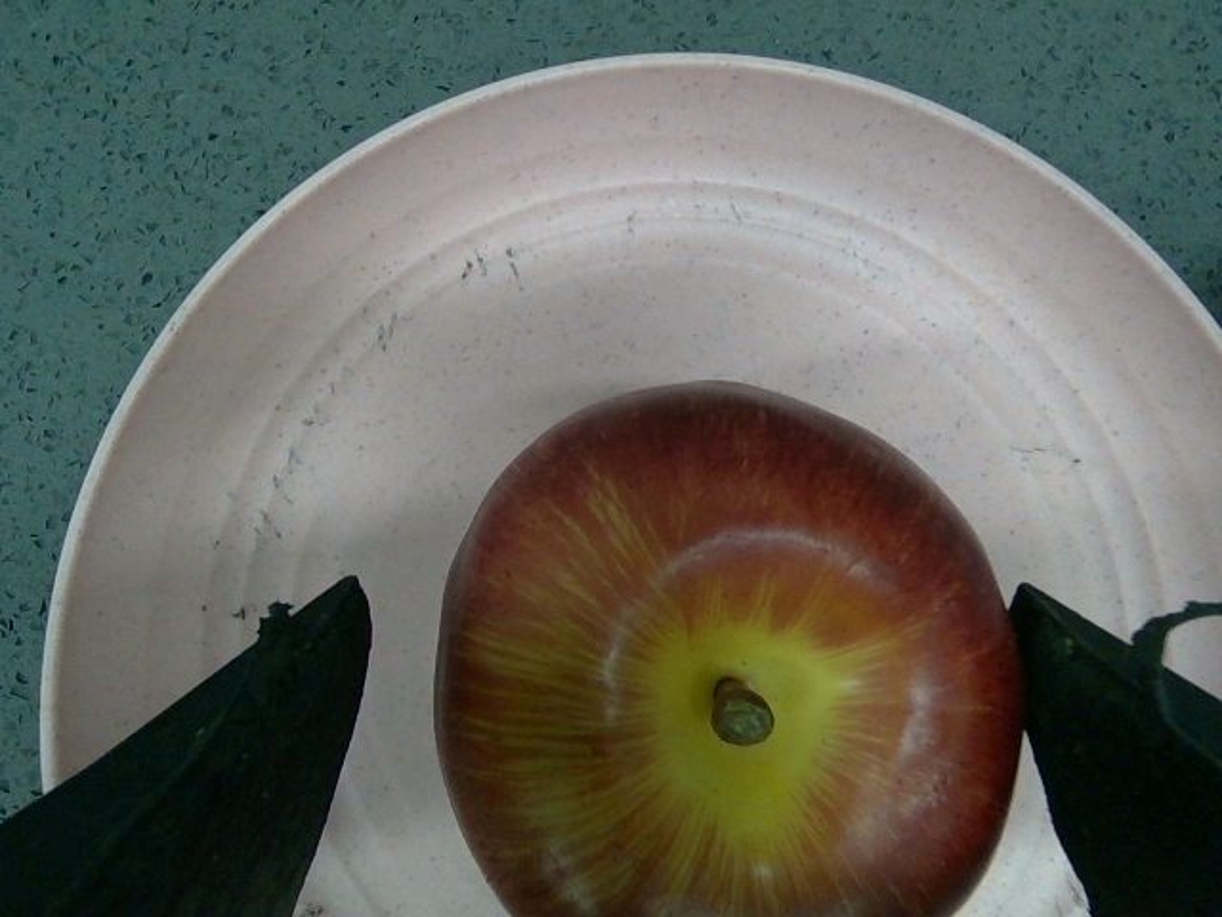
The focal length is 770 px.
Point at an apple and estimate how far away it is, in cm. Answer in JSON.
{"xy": [732, 682], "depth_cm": 8.3}
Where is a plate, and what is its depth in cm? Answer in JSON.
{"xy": [569, 237], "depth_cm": 16.1}
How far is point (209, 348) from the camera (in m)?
0.142
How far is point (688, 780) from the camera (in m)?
0.082
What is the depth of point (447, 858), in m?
0.144
